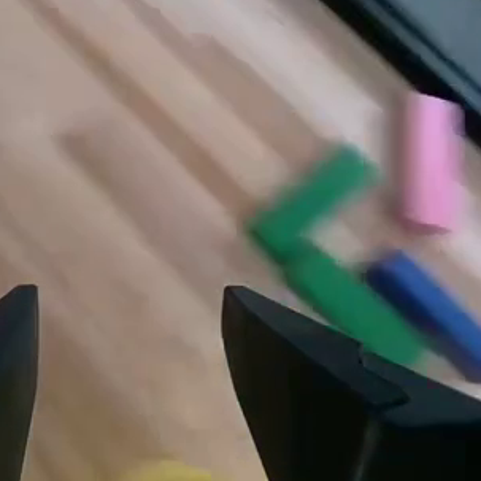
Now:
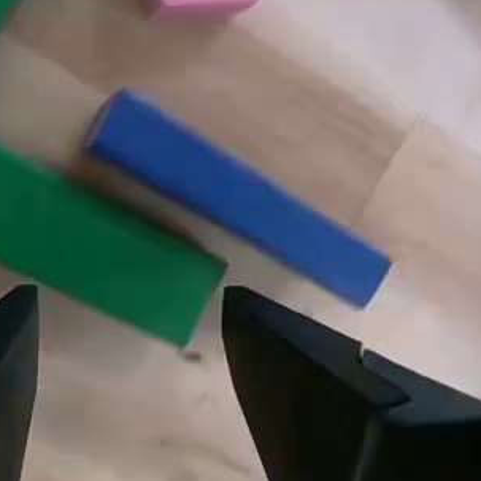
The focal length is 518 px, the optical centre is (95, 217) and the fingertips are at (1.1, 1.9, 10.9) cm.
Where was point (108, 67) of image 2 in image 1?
[373, 240]
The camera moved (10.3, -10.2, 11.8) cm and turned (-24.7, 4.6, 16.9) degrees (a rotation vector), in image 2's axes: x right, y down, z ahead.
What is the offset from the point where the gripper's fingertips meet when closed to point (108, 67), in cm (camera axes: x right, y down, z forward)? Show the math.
Match in image 1: (373, 240)
Lens distortion: small
Corrected for the turn = (373, 240) rotated by (24.7, -4.6, -16.9) degrees = (309, -73)
Disparity in x = 309 - 108 = 201 px
Pixels from centre = 309 - 95 = 214 px
Depth = (focal length × move right - pixels from centre × move ahead) / disparity = (518 × 10.3 - 214 × 11.8) / 201 = (5335.4 - 2525.2) / 201 = 2810.2 / 201 = 14.0 cm
Right of the camera = (x - centre x) × depth / focal length = (108 - 95) × 14.0 / 518 = 0.4 cm
Down from the camera = (y - centre y) × depth / focal length = (67 - 217) × 14.0 / 518 = -4.1 cm
From the fingertips = (right, down, depth) - fingertips = (0.4, -4.1, 14.0) - (1.1, 1.9, 10.9) = (-0.7, -6.0, 3.1) cm
Between the fingers? no
